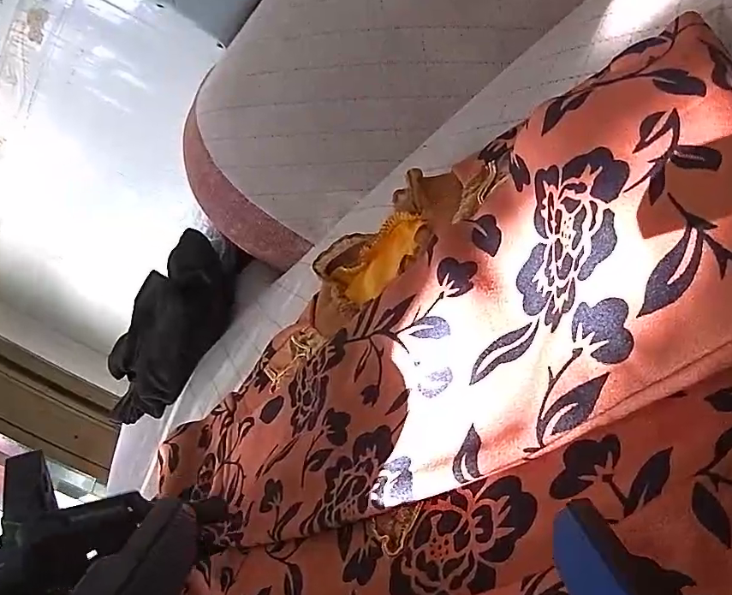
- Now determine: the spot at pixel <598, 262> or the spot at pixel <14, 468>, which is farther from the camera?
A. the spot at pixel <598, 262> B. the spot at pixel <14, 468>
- B.
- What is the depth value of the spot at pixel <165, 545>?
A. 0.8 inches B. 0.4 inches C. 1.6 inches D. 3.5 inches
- D.
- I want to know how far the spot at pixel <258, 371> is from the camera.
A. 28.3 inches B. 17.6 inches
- B.
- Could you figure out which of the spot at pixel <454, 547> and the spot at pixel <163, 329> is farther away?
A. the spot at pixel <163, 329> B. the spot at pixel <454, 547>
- A.
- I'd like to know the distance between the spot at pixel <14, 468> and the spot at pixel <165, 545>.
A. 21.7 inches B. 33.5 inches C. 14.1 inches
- C.
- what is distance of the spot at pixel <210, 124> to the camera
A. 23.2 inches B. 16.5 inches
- A.
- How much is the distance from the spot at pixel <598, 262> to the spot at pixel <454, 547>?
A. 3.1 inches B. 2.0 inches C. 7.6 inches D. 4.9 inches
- D.
